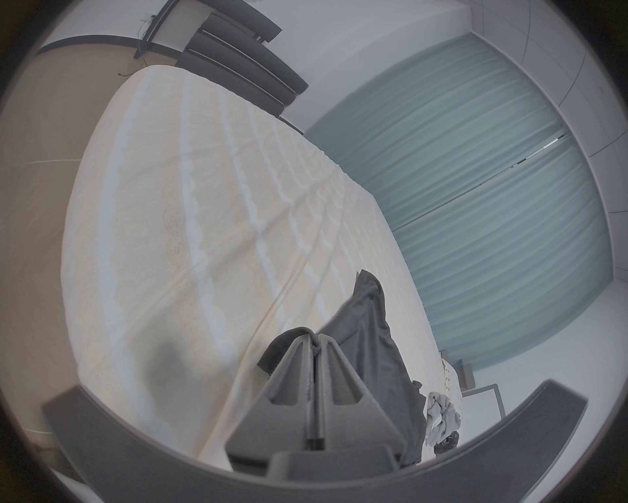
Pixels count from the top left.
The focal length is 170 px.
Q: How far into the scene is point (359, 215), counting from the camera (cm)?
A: ~61.2 cm
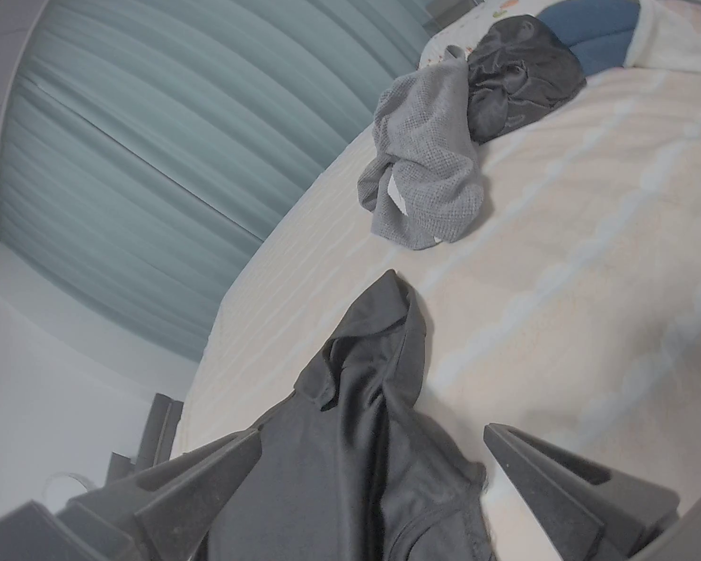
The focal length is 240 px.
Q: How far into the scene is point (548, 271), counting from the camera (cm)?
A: ~12.7 cm
